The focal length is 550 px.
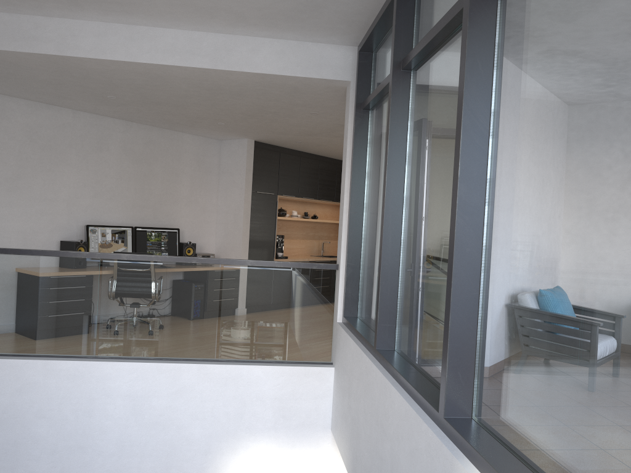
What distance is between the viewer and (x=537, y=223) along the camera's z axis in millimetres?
1856

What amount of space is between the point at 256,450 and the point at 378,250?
2095mm

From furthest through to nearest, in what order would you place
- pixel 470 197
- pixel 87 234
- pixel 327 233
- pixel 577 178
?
pixel 327 233 > pixel 87 234 > pixel 470 197 > pixel 577 178

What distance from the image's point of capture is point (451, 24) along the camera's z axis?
2.68 metres

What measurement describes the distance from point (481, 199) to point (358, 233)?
247 centimetres

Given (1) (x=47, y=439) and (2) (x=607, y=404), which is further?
(1) (x=47, y=439)

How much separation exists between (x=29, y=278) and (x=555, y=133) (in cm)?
428

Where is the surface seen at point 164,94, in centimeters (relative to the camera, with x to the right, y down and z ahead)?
(-157, -147, 566)

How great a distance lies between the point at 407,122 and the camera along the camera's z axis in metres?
3.49

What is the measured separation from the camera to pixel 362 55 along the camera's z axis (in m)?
4.69

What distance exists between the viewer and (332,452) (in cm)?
480

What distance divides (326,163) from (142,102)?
14.2ft

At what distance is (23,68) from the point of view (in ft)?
16.1

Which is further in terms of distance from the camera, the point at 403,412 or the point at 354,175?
the point at 354,175

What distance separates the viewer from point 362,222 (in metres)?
4.72

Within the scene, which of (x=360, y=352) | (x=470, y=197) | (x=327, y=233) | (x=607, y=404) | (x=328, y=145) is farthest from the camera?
(x=327, y=233)

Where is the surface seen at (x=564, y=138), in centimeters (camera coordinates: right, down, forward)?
(78, -31, 172)

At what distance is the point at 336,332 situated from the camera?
4798 millimetres

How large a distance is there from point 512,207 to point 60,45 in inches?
157

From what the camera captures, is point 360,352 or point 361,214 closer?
point 360,352

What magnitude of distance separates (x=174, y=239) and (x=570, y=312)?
6.83 meters

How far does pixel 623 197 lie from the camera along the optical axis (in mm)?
1432

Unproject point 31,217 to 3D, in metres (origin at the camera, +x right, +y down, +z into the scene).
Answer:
(-3.34, -0.23, 6.44)
